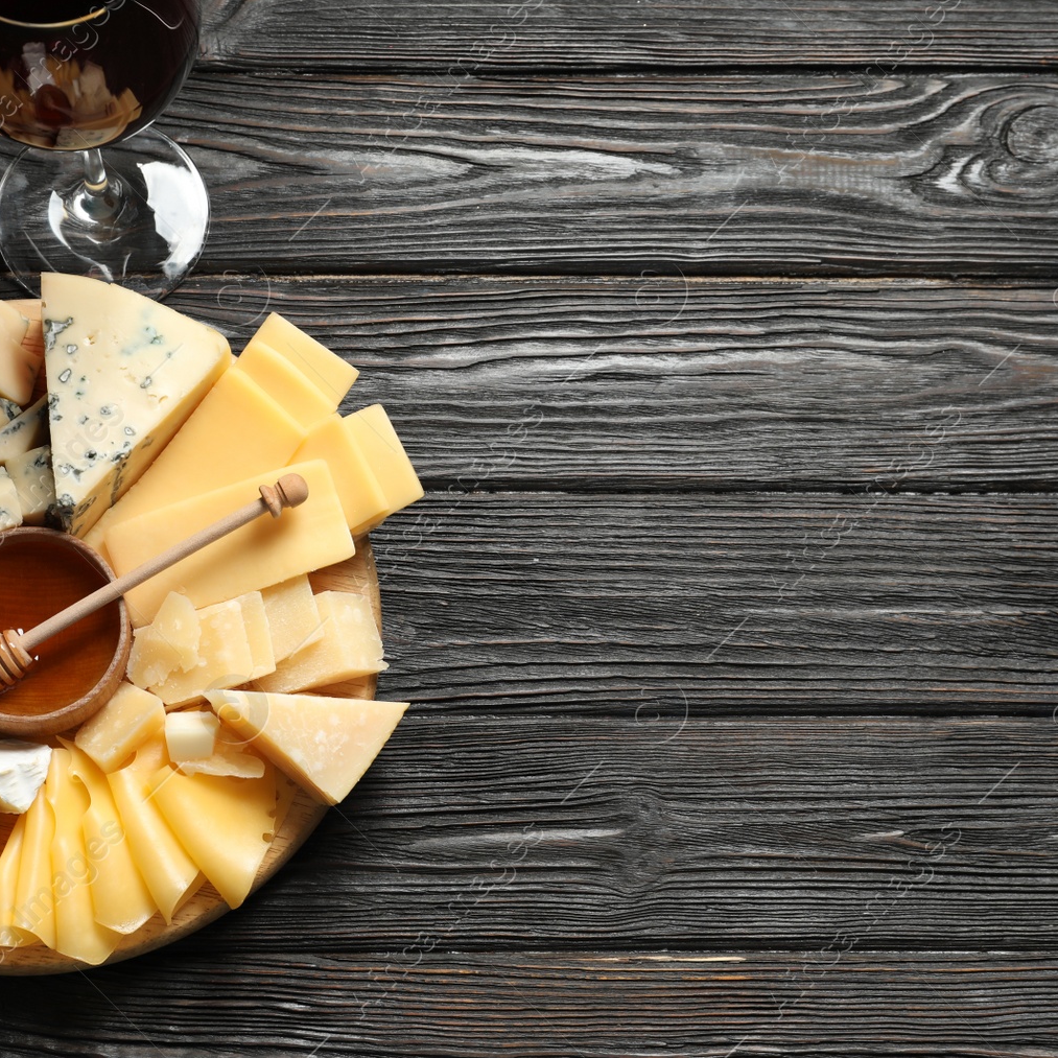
How wide should I open the fingers to get around the blue cheese wedge at pixel (x=117, y=386)? -> 57 mm.
Does the yellow cheese slice at pixel (x=235, y=548) measure wider than 20 mm across? -> Yes.
How broad is the triangular cheese wedge at pixel (x=310, y=734)? -> 33 mm.
how long the yellow cheese slice at pixel (x=235, y=548) in real life -> 88 mm.
Longest visible extent of the blue cheese wedge at pixel (x=117, y=386)? -> 92 mm.
